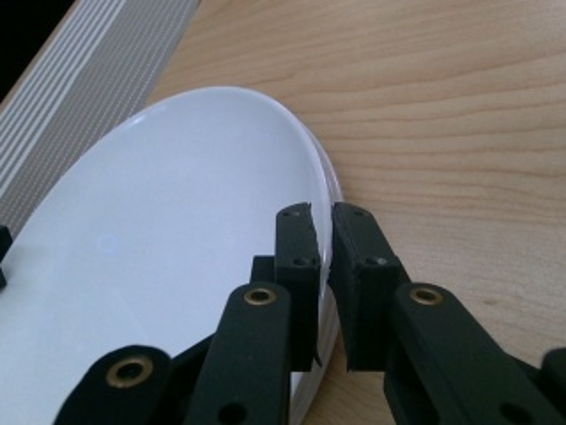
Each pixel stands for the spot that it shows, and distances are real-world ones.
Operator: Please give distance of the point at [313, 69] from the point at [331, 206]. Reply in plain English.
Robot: About 12.6 cm apart.
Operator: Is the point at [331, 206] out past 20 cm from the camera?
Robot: nope
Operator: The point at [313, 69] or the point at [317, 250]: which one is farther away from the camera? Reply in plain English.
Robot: the point at [313, 69]
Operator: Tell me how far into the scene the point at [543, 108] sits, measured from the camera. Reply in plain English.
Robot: Looks like 13.3 cm.
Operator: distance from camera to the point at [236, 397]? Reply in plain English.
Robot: It's about 4.9 cm away.
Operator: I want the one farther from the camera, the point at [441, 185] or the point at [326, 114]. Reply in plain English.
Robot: Probably the point at [326, 114].
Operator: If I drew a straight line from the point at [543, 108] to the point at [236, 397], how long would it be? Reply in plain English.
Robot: Roughly 14.3 cm in a straight line.
